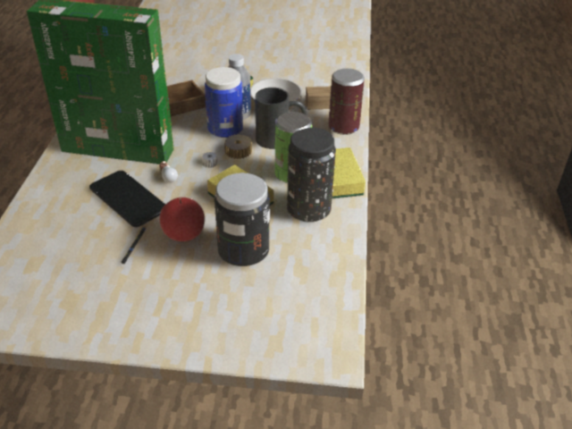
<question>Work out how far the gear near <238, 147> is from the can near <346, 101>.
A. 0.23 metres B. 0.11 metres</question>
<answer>A. 0.23 metres</answer>
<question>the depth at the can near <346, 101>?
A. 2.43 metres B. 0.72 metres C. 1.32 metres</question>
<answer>C. 1.32 metres</answer>
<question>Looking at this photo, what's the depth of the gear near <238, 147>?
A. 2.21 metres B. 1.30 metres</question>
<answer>B. 1.30 metres</answer>
